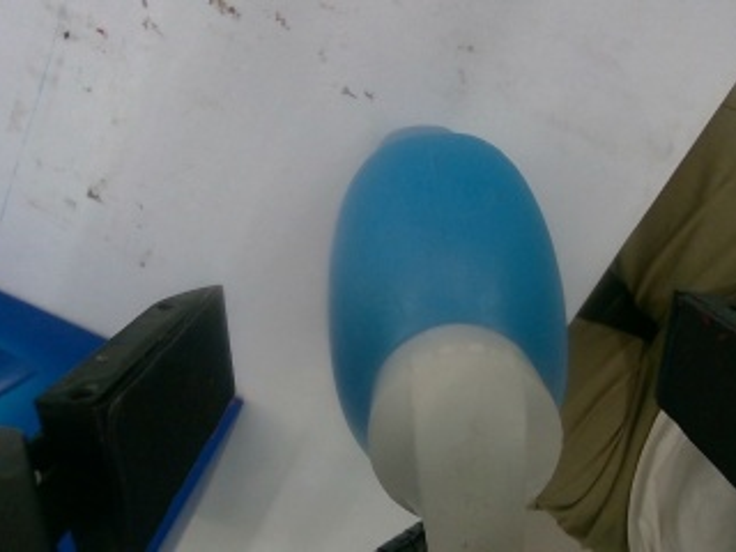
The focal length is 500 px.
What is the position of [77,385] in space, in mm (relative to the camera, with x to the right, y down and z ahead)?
(-38, 14, 66)

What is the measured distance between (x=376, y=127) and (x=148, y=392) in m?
0.205

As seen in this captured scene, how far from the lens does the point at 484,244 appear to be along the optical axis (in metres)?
0.095

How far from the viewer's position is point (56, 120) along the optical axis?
261mm

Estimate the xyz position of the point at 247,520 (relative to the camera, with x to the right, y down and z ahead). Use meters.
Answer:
(-0.079, 0.161, 0.331)

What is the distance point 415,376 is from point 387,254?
2.7 centimetres

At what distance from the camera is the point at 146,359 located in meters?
0.074

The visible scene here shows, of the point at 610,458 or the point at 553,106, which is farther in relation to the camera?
the point at 610,458

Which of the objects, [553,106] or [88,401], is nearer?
[88,401]

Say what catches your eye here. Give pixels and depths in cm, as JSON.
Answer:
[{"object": "white cap", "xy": [468, 449], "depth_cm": 7.6}]

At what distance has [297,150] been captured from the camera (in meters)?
0.258

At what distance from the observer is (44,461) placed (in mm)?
64

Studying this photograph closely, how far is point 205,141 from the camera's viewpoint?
25.9 centimetres

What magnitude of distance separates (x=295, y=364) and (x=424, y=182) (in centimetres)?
21.0

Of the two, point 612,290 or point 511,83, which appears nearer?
point 511,83

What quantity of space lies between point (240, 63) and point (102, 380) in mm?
217

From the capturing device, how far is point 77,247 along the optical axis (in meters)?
0.280

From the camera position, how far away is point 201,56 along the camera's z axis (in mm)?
248
